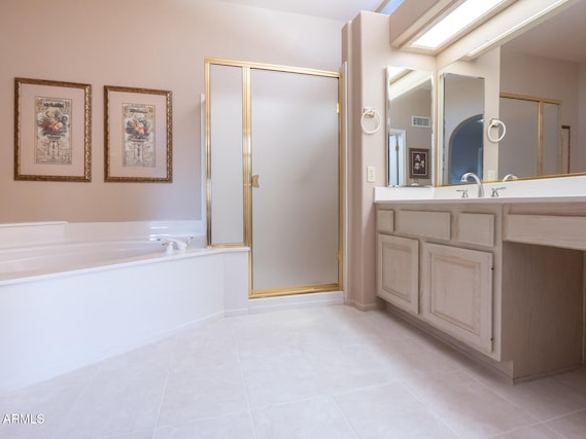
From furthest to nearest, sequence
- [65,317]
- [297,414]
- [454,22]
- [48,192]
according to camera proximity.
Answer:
[48,192], [454,22], [65,317], [297,414]

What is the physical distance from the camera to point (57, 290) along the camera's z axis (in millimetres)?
1480

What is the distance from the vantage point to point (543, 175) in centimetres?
168

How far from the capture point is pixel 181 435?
106 cm

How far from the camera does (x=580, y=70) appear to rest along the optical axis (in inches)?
60.4

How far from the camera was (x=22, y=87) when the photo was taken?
2.67m

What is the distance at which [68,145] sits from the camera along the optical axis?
2771 millimetres

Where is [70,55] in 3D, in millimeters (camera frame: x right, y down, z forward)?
(-1970, -1463, 2749)

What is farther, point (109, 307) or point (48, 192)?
point (48, 192)

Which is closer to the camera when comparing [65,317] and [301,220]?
[65,317]

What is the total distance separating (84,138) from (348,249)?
2.55 metres

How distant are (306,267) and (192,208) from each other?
4.36 feet

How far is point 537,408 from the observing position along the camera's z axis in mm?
1163

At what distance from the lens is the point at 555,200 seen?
1.06 meters

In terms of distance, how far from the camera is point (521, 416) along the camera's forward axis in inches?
44.2

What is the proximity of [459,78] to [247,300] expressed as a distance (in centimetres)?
232

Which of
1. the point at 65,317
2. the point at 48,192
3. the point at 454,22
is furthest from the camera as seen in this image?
the point at 48,192

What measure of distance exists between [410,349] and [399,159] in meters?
1.39

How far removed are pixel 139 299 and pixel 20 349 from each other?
536mm

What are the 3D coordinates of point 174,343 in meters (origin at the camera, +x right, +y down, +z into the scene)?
(-0.69, 0.73, 1.81)

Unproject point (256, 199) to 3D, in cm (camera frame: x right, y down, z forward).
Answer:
(-28, -15, 236)

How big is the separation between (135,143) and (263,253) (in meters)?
1.66

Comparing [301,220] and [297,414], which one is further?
[301,220]
